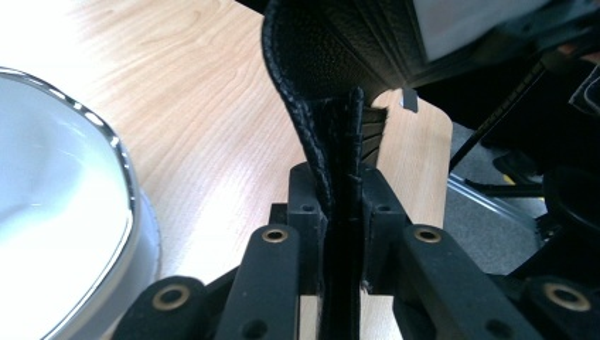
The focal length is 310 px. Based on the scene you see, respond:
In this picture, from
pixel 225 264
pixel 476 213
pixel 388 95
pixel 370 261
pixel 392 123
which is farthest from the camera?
pixel 476 213

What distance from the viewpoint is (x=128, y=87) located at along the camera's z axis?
280 mm

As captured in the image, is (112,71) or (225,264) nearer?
(225,264)

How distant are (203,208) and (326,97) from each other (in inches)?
7.11

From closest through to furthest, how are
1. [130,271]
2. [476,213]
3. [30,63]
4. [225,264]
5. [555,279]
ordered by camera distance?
[555,279]
[130,271]
[225,264]
[30,63]
[476,213]

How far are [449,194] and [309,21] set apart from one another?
1288 millimetres

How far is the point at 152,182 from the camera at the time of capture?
23.7cm

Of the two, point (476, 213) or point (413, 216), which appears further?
point (476, 213)

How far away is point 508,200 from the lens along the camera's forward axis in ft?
4.227

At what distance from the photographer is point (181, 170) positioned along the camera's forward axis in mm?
250

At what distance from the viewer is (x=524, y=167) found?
135.4cm

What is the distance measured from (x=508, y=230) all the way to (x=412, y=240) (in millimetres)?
1397

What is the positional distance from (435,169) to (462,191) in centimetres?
103.3

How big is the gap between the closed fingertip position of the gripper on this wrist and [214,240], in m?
0.141

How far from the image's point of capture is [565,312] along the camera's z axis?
0.053 meters

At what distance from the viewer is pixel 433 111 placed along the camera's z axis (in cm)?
40.8

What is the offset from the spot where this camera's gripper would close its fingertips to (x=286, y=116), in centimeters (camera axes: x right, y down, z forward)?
(-2.4, -6.3, 20.9)

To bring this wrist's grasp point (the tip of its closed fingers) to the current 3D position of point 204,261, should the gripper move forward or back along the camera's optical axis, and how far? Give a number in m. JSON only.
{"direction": "forward", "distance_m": 0.102}

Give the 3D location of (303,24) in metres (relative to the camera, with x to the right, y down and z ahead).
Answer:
(0.001, -0.034, 0.072)

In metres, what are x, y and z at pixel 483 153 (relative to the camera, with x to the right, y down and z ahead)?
(0.876, -0.079, 1.463)

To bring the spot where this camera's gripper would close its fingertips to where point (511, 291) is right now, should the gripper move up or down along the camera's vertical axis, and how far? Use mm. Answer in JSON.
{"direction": "down", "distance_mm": 18}

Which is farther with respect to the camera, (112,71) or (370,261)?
(112,71)

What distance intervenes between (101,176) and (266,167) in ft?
0.436

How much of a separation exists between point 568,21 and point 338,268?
4.17 inches

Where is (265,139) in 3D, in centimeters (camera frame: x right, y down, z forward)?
(-3.4, -2.9, 29.5)

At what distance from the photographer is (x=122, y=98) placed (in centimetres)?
27.2

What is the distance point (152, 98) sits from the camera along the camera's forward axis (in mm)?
281
